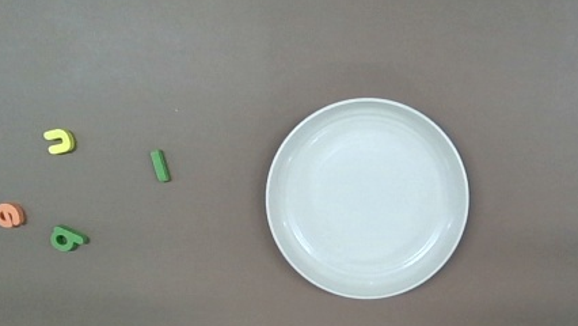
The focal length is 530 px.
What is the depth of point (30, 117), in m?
0.525
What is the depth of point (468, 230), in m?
0.544
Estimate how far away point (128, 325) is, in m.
0.572
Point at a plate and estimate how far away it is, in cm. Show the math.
Position in the image: (367, 184)
Edges: (266, 198), (468, 198)
Size in the image = 468 - 266 = 202 px
Physical size ~ 19.8 cm
Distance from the camera = focal length * physical size / size in the image = 530 * 19.8 / 202 = 52.0 cm
